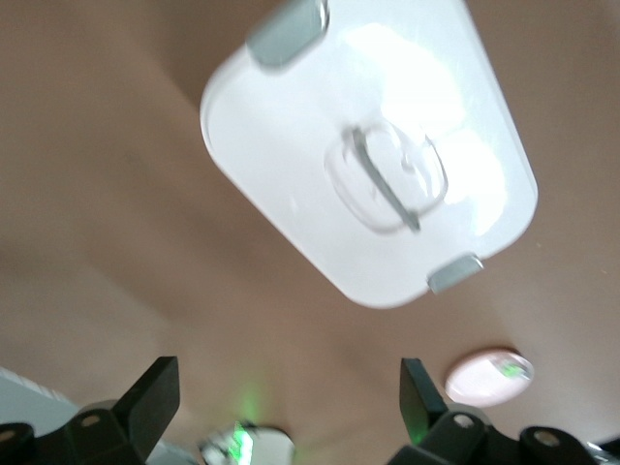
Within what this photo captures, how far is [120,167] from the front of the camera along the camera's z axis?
0.487 meters

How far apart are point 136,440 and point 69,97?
45.3 cm

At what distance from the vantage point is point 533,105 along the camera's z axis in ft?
1.605

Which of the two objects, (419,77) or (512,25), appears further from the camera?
(512,25)

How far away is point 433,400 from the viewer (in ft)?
0.381

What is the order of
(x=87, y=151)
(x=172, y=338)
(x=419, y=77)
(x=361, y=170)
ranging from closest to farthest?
(x=419, y=77)
(x=361, y=170)
(x=87, y=151)
(x=172, y=338)

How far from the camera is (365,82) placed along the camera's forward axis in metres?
0.305

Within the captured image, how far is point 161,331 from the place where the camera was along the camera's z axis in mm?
663

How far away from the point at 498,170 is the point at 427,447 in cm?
33.4

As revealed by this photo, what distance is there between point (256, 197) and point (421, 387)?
26.9cm

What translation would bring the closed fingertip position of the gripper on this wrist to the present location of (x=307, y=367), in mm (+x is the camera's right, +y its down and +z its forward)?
(-1, 203, 593)

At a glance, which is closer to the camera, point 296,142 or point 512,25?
point 296,142

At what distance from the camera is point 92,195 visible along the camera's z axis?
505mm

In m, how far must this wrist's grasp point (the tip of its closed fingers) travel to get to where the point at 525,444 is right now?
0.095

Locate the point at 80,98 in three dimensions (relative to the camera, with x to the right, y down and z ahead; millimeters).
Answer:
(-272, -162, 436)

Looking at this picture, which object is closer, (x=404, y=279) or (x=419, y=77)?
(x=419, y=77)

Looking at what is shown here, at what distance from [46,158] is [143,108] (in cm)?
14.8

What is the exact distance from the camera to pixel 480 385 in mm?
829

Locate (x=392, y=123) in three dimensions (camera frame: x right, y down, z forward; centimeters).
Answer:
(7.0, -9.9, 32.8)

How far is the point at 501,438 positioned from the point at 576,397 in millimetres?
1070

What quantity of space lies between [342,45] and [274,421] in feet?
2.696

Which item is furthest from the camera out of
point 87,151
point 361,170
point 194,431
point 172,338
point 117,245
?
point 194,431

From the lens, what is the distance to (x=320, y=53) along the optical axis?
0.289m

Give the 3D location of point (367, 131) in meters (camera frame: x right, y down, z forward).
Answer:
(0.048, -0.093, 0.330)

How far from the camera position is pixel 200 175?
0.504 meters

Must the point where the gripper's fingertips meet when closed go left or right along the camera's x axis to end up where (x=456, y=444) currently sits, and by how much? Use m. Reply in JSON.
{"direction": "right", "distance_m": 0.047}

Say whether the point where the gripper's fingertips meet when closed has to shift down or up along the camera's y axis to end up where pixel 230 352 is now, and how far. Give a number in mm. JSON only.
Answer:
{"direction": "down", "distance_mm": 157}
